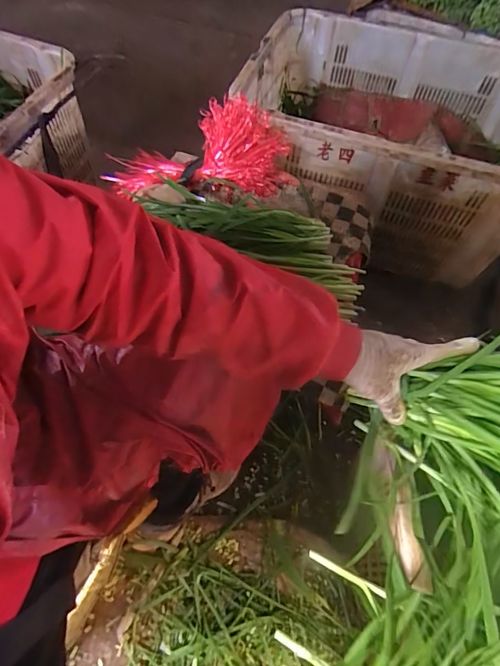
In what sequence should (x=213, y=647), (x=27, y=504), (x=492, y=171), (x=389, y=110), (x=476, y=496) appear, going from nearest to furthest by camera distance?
(x=27, y=504)
(x=476, y=496)
(x=213, y=647)
(x=492, y=171)
(x=389, y=110)

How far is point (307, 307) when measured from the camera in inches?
13.68

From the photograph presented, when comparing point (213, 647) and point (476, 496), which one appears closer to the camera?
point (476, 496)

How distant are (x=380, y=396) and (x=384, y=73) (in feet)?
3.281

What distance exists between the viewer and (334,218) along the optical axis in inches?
29.03

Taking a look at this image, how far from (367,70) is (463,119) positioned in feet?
0.917

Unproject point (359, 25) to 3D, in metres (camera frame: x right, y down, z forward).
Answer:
(0.258, -0.728, 0.951)

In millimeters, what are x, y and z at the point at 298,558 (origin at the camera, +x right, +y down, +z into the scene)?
(84, 387, 690)

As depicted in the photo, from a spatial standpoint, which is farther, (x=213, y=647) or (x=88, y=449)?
(x=213, y=647)

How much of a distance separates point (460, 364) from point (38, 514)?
1.329 ft

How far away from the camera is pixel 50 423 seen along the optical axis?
1.316 feet

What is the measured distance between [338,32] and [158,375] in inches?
40.74

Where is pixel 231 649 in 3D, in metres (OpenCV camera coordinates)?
(-0.030, 0.495, 0.628)

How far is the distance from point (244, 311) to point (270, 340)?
1.52 inches

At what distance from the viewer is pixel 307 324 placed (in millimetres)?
348

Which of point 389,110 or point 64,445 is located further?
point 389,110

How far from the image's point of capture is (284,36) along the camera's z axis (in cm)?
100.6

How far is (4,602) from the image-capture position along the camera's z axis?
29.4 centimetres

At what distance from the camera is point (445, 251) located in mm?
902

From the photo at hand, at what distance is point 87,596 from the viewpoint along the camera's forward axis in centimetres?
47.0

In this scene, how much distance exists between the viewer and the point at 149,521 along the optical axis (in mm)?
633

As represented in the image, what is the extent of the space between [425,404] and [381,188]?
561mm

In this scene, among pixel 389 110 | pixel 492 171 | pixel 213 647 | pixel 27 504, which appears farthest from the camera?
pixel 389 110
